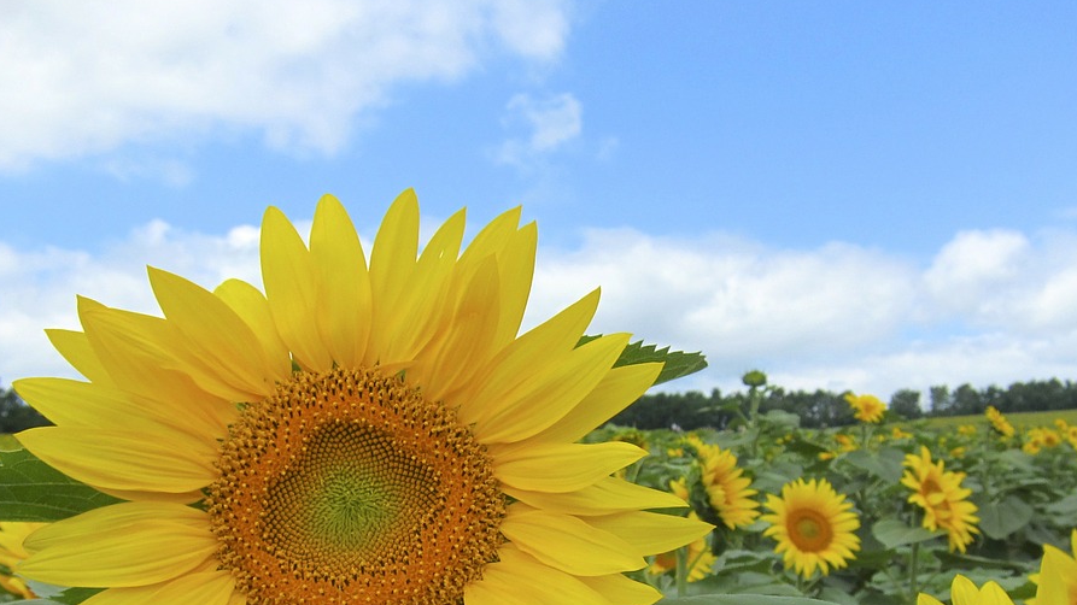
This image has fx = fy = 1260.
Measured from the camera, the sunflower center disc at pixel (352, 505) is 39.8 cm away.
Measured from the camera, the sunflower at pixel (345, 501) is 39.8 cm away.
Measured from the camera, pixel (496, 567) is 38.1 cm away.
Measured from the camera, the yellow petal at pixel (121, 546) is 36.5 cm away.
Measured from the camera, pixel (308, 269) is 37.3 cm away.
